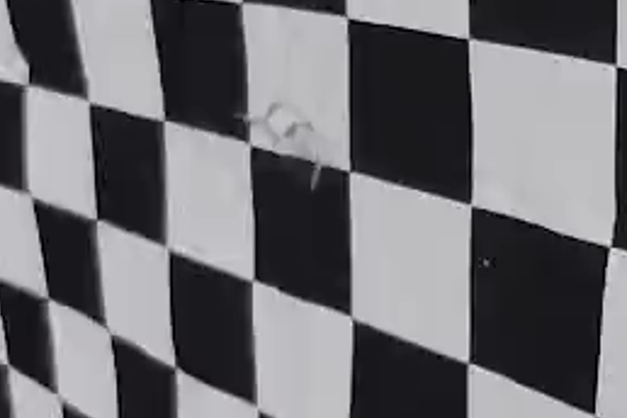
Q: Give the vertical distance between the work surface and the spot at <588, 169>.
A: 0.0 cm.
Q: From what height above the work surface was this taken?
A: 11.2 cm.
